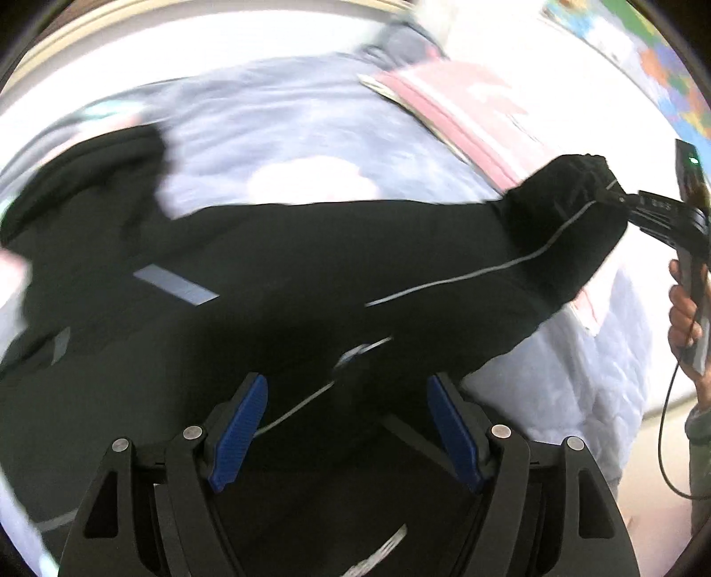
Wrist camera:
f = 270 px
Out of the point at (286,164) and the point at (216,242), which one is the farther away? -> point at (286,164)
In this picture, how far from the camera is the point at (245,476) (millimetres)? Leave out the unit. -> 159
The point at (516,378) — depth (millimetres)? Leave out the unit. -> 262
Any idea how far the point at (516,378) is from the point at (505,165) (millimetres)? Leave out the unit. -> 394
Let me know the depth of the point at (199,317). Report lengths in millimetres. Leave out the unit. -> 201
How far into the scene is the point at (505,165), counting from the camera (millimetres)? Leave out the unit. -> 415
